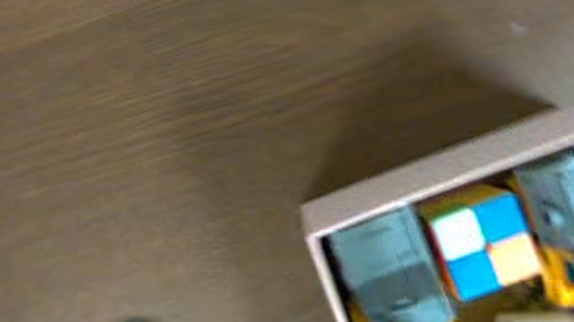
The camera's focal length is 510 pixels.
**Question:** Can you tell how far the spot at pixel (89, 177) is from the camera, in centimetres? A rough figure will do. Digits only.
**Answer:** 35

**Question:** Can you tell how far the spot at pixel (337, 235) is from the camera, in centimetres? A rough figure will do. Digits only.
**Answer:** 28

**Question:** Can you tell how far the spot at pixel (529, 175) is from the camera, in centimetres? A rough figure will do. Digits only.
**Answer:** 29

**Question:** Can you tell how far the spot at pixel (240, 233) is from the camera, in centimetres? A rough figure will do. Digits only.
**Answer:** 35

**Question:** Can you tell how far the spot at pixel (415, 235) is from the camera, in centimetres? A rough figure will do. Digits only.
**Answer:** 28

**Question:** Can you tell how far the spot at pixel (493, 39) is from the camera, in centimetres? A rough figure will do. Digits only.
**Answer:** 34

